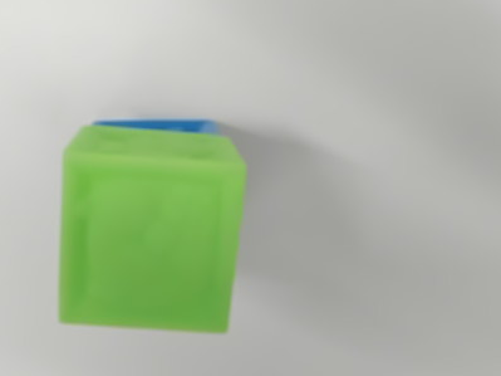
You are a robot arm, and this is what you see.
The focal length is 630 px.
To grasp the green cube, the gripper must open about 2.1 inches.
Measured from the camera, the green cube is 7.4 inches away.
